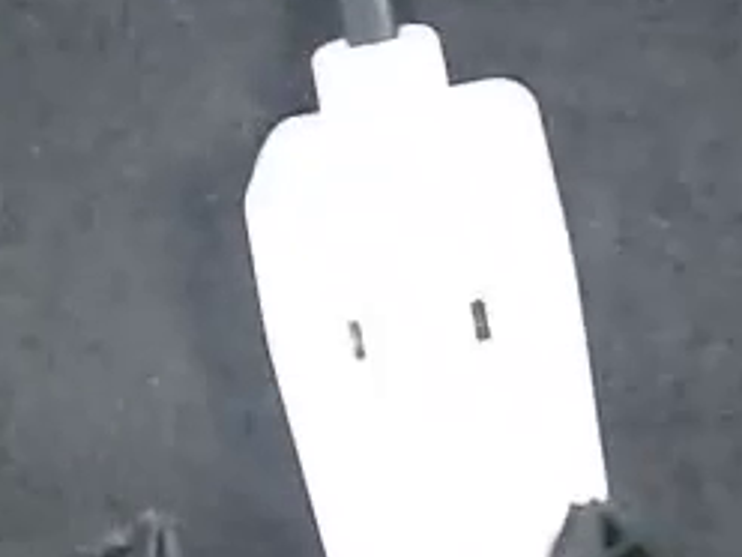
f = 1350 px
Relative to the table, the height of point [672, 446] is 0 cm.
